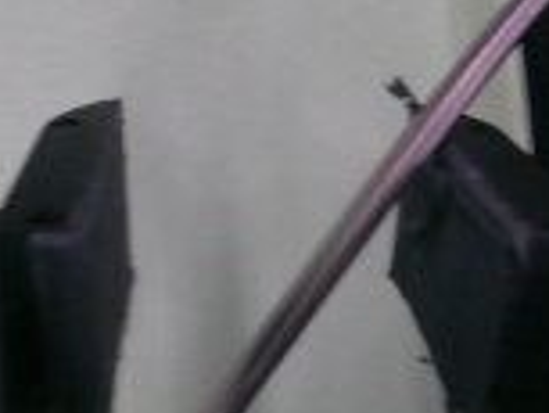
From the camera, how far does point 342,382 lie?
154mm

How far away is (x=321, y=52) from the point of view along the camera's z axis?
169 mm

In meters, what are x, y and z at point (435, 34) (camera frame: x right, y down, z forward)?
(0.034, -0.037, 0.174)

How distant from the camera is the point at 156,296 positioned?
6.03 inches

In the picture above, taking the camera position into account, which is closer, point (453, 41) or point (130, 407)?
point (130, 407)

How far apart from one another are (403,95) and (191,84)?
0.146 ft

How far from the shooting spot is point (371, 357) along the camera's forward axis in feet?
0.511

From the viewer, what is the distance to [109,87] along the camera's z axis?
16.2 centimetres

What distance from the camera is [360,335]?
15.7 centimetres

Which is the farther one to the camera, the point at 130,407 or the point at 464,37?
the point at 464,37

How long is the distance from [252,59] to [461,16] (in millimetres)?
46

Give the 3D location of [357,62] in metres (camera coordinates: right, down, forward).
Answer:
(0.017, -0.030, 0.170)

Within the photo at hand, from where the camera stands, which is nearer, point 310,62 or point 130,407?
point 130,407

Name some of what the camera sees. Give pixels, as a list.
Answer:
- spoon (313, 296)

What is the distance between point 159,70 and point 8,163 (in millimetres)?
37

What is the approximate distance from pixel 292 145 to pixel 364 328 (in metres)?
0.040

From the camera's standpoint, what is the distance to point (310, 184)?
162 mm

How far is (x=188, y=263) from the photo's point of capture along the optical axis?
0.510ft
